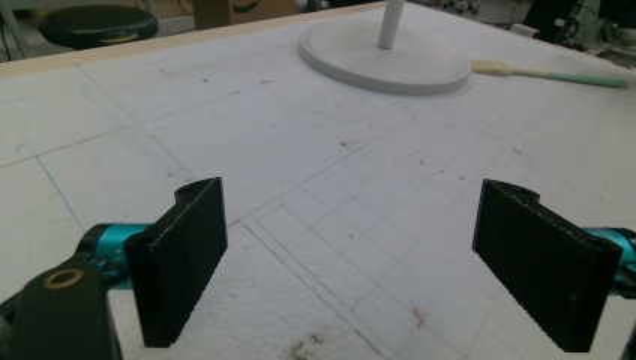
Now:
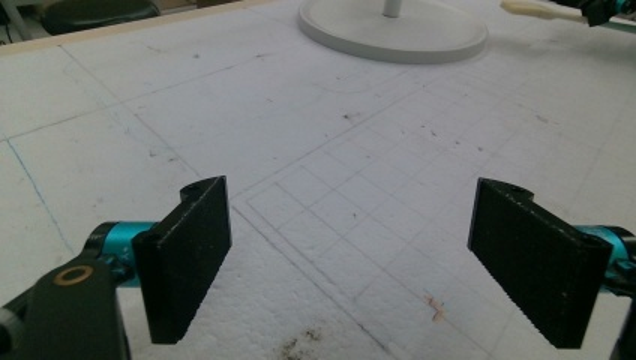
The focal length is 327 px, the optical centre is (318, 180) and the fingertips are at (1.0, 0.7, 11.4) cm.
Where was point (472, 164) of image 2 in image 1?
[454, 191]
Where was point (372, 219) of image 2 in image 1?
[367, 239]
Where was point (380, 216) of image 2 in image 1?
[373, 237]
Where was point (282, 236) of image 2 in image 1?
[289, 252]
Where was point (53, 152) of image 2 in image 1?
[79, 169]
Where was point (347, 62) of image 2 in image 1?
[344, 91]
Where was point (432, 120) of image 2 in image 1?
[420, 150]
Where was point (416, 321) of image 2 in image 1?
[403, 328]
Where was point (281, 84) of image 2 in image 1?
[284, 111]
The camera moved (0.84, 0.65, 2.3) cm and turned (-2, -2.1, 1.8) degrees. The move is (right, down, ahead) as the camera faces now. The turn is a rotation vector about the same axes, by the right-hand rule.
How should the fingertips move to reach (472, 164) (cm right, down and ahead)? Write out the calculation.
Match in image 1: (454, 191)
Lens distortion: small
Without the rotation = (454, 191) rotated by (2, 2.1, -1.8) degrees = (468, 175)
Shift in y = 175 − 164 = 11 px
Pixels from centre = 175 − 180 = -5 px
Depth = (focal length × move down − pixels from centre × move ahead) ÷ shift = (327 × 0.65 − (-5) × 2.3) ÷ 11 = (212.55 − (-11.5)) ÷ 11 = 224.05 ÷ 11 = 20.4 cm
Right of the camera = (x − centre x) × depth ÷ focal length = (472 − 318) × 20.4 ÷ 327 = 9.6 cm
Down from the camera = (y − centre y) × depth ÷ focal length = (164 − 180) × 20.4 ÷ 327 = -1.0 cm
From the fingertips = (right, down, depth) − fingertips = (9.6, -1.0, 20.4) − (1.0, 0.7, 11.4) = (8.6, -1.7, 9.0) cm
Would closing now pinch that exact spot? no
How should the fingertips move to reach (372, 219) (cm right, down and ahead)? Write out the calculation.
Match in image 1: (367, 239)
Lens distortion: small
Without the rotation = (367, 239) rotated by (2, 2.1, -1.8) degrees = (381, 226)
Shift in x = 381 − 372 = 9 px, too small to triangulate
Depth by eye ≈ 15.8 cm
Right of the camera = (x − centre x) × depth ÷ focal length = (372 − 318) × 15.8 ÷ 327 = 2.6 cm
Down from the camera = (y − centre y) × depth ÷ focal length = (219 − 180) × 15.8 ÷ 327 = 1.9 cm
From the fingertips = (right, down, depth) − fingertips = (2.6, 1.9, 15.8) − (1.0, 0.7, 11.4) = (1.6, 1.2, 4.4) cm
Would closing now pinch that exact spot? no
